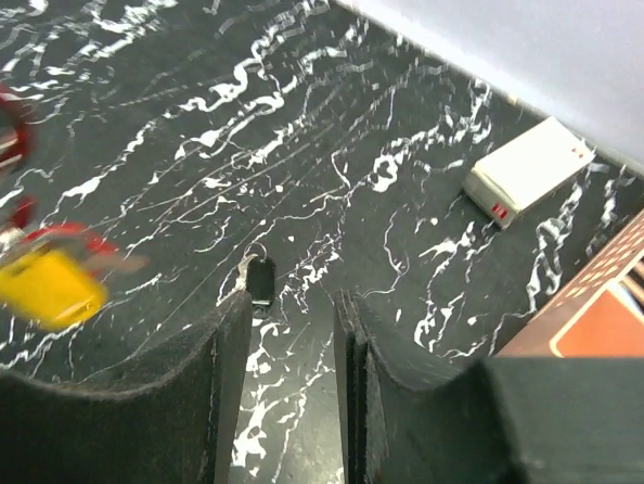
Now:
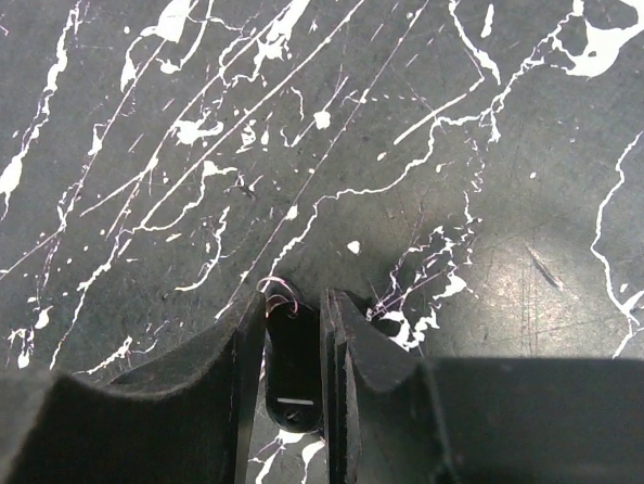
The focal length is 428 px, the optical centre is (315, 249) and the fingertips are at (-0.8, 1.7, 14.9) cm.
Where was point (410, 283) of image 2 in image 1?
[315, 254]
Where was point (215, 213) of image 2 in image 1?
[222, 218]
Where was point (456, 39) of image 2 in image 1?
[334, 171]
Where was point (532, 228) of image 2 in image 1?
[363, 238]
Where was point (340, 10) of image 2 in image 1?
[289, 152]
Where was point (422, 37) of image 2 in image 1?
[321, 167]
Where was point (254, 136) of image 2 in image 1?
[246, 189]
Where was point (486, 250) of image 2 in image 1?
[347, 244]
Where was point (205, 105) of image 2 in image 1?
[222, 174]
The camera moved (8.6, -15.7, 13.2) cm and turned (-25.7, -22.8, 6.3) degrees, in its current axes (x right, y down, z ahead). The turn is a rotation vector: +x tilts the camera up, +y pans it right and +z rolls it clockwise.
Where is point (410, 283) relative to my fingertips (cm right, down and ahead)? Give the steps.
Same point in image 1: (315, 254)
Lens distortion: small
Corrected for the turn = (315, 254) rotated by (25.7, 22.8, -6.3) degrees = (496, 26)
Shift in y = 26 - 283 = -257 px
Pixels from centre = 26 - 249 = -223 px
Depth = (focal length * move down - pixels from centre * move ahead) / shift = (428 * (-15.7) - (-223) * 13.2) / (-257) = (-6719.6 - (-2943.6)) / (-257) = -3776 / (-257) = 14.7 cm
Right of the camera = (x - centre x) * depth / focal length = (410 - 315) * 14.7 / 428 = 3.3 cm
Down from the camera = (y - centre y) * depth / focal length = (283 - 249) * 14.7 / 428 = 1.2 cm
Offset = (right, down, depth) - fingertips = (3.3, 1.2, 14.7) - (-0.8, 1.7, 14.9) = (4.1, -0.5, -0.2) cm
Between the fingers? maybe
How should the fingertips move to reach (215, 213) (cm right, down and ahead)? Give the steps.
Same point in image 1: (222, 218)
Lens distortion: small
Corrected for the turn = (222, 218) rotated by (25.7, 22.8, -6.3) degrees = (381, 5)
Shift in y = 5 - 213 = -208 px
Pixels from centre = 5 - 249 = -244 px
Depth = (focal length * move down - pixels from centre * move ahead) / shift = (428 * (-15.7) - (-244) * 13.2) / (-208) = (-6719.6 - (-3220.8)) / (-208) = -3498.8 / (-208) = 16.8 cm
Right of the camera = (x - centre x) * depth / focal length = (215 - 315) * 16.8 / 428 = -3.9 cm
Down from the camera = (y - centre y) * depth / focal length = (213 - 249) * 16.8 / 428 = -1.4 cm
Offset = (right, down, depth) - fingertips = (-3.9, -1.4, 16.8) - (-0.8, 1.7, 14.9) = (-3.1, -3.1, 1.9) cm
Between the fingers? no
